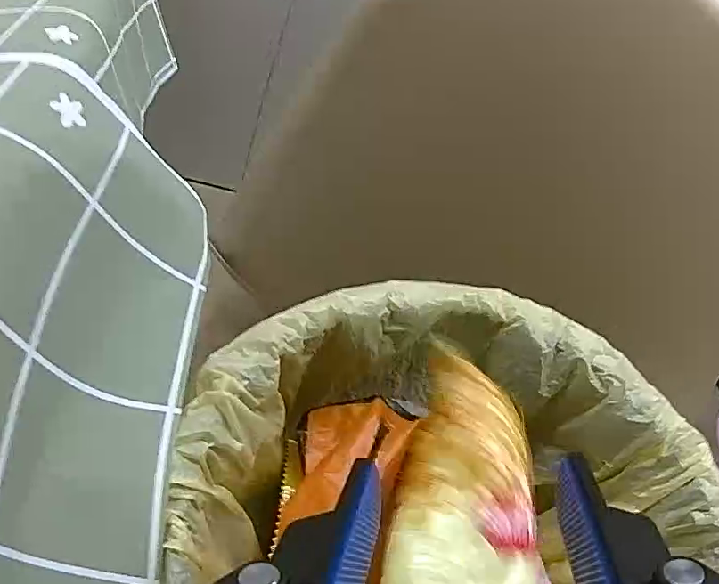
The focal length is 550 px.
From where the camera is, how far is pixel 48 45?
0.520 ft

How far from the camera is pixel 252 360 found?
0.545ft

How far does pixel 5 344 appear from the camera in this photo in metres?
0.111

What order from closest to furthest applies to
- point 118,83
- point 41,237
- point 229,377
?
point 41,237 → point 229,377 → point 118,83

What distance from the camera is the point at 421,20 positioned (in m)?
0.350

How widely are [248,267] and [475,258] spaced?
0.183 m

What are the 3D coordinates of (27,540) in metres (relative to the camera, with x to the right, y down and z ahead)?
(-0.082, 0.054, 0.102)

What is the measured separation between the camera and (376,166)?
15.60 inches

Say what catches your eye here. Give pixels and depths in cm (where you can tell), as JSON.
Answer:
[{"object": "blurred yellow snack wrapper", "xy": [462, 576]}, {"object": "orange wrapper", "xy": [329, 451], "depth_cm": 17.5}]

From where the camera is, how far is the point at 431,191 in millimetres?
397

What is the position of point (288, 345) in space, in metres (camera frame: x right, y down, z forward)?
(-0.023, 0.017, 0.174)

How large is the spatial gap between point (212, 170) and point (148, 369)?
1184mm

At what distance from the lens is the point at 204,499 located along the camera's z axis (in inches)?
5.28

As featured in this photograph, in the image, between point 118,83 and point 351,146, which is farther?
point 351,146

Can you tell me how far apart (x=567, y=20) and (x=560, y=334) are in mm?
250

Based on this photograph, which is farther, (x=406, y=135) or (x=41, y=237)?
(x=406, y=135)

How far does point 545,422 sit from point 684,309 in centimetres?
24.2

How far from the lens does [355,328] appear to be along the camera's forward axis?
191 mm
